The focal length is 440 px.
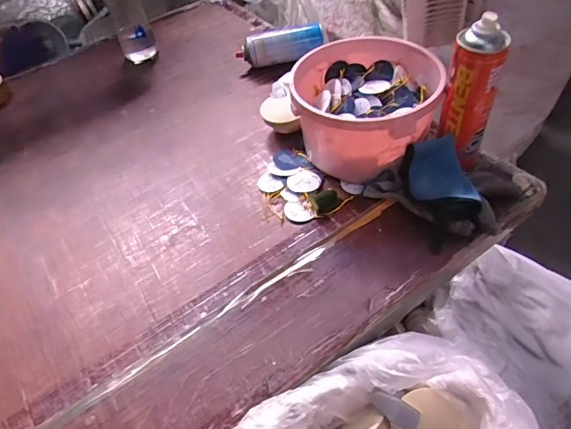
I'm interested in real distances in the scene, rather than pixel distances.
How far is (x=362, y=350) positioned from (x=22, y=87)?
36.34 inches

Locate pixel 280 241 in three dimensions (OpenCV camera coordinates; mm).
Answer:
(-6, 38, 621)

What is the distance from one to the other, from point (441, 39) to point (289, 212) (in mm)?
415

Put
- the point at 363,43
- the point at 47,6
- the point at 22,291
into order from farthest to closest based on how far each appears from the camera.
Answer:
the point at 47,6 → the point at 363,43 → the point at 22,291

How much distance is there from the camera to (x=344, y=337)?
0.52m

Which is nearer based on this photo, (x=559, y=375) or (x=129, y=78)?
(x=559, y=375)

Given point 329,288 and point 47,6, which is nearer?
point 329,288

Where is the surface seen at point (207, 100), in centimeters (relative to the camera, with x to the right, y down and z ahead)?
(-15.8, -23.3, 89.3)

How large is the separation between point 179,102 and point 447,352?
0.69 meters

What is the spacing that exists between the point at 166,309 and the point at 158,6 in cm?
131.4

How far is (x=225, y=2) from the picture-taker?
3.805 ft

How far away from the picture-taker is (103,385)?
517 millimetres

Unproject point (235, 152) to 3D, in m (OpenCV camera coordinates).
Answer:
(-0.086, -0.108, 0.763)

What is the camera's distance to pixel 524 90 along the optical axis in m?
1.23

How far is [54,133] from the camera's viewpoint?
0.86 m

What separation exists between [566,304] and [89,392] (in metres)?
0.86

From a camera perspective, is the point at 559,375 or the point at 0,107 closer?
the point at 559,375

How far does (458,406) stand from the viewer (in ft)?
1.53

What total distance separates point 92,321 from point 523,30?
1.20m

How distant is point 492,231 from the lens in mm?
586

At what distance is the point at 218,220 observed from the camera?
66.5 cm

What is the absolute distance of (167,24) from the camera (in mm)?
1118

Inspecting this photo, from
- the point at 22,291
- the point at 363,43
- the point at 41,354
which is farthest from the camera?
the point at 363,43
